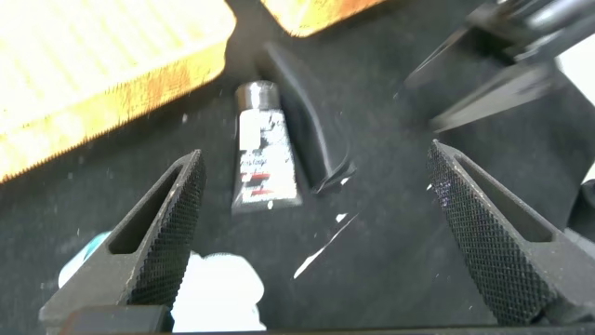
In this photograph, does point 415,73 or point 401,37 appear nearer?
point 415,73

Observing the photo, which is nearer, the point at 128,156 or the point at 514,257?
the point at 514,257

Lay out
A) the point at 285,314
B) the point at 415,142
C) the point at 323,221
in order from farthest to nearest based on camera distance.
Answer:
the point at 415,142 → the point at 323,221 → the point at 285,314

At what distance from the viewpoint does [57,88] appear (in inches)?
11.41

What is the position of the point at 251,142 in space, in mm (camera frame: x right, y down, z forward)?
(-40, -23, 301)

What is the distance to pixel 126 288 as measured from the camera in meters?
0.07

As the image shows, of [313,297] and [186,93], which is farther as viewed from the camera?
[186,93]

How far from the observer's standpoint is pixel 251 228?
0.30m

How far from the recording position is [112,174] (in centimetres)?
27.8

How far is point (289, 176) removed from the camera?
0.32 metres

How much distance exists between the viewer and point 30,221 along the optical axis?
0.25 m

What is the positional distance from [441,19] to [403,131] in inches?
10.91

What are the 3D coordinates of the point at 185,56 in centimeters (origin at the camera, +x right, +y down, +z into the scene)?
(-9.8, -10.2, 27.7)

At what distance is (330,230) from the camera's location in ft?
1.07

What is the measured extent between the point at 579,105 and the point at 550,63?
20.34 inches

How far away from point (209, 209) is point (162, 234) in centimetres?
21.8

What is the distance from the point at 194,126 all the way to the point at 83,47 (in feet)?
0.46

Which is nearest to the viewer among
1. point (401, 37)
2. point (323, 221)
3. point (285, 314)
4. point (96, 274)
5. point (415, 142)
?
point (96, 274)

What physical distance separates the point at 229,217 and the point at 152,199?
21.1 centimetres

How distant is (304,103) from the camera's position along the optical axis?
335 mm

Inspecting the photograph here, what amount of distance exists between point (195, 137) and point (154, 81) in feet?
0.22

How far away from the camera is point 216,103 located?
0.34 meters

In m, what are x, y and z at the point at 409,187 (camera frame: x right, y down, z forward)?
(0.151, 0.027, 0.384)
